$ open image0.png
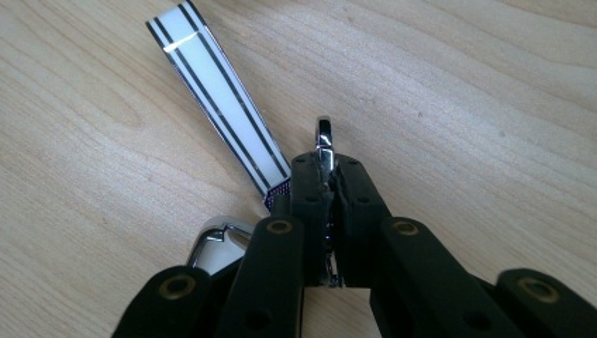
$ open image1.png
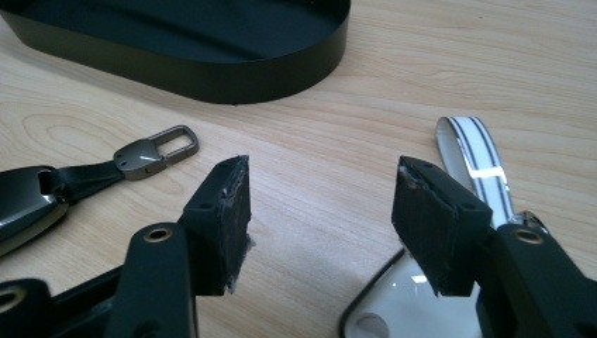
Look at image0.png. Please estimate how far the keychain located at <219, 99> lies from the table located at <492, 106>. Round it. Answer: approximately 4 inches
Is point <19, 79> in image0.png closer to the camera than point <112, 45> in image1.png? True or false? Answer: true
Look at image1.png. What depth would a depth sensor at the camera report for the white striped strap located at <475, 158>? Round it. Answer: approximately 6 inches
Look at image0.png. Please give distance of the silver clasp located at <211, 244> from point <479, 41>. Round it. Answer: approximately 5 inches
